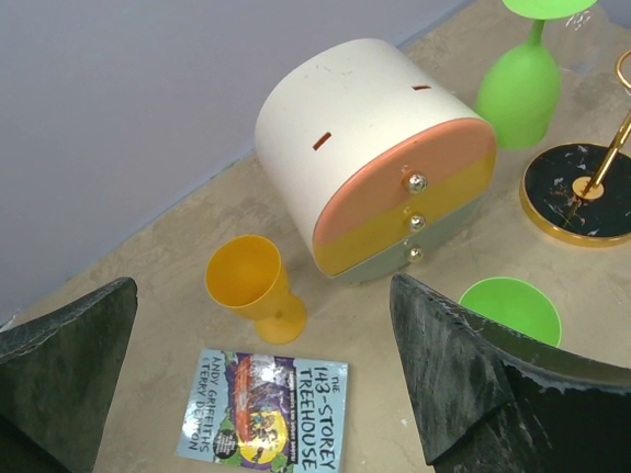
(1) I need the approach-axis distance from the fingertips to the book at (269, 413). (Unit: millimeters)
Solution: Roughly 86 mm.
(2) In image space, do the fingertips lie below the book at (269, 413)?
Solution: No.
